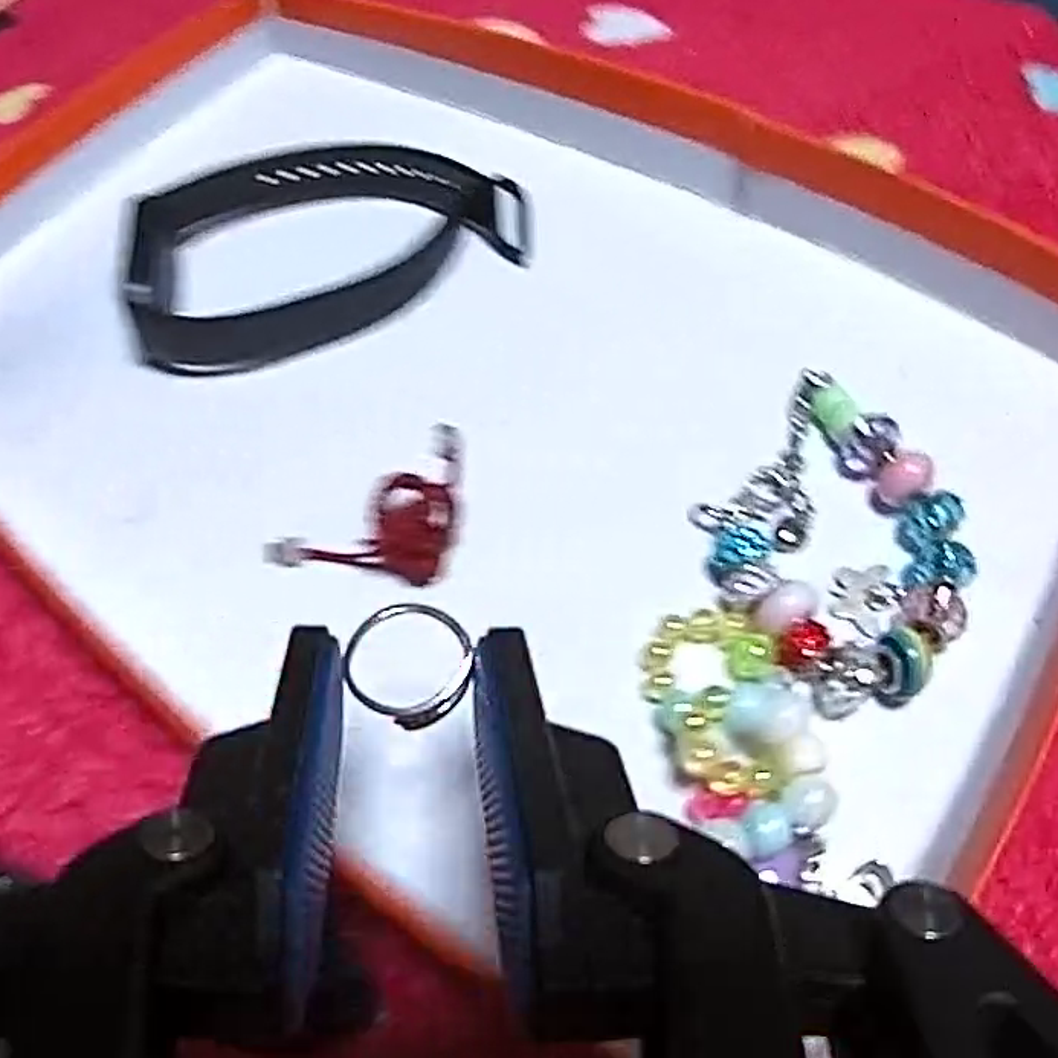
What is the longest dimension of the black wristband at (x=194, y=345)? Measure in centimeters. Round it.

10 centimeters

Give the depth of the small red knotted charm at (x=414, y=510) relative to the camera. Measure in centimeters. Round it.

19 centimeters

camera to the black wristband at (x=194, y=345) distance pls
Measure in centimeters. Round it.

22 centimeters

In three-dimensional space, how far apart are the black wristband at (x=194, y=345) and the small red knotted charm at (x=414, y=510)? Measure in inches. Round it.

3 inches

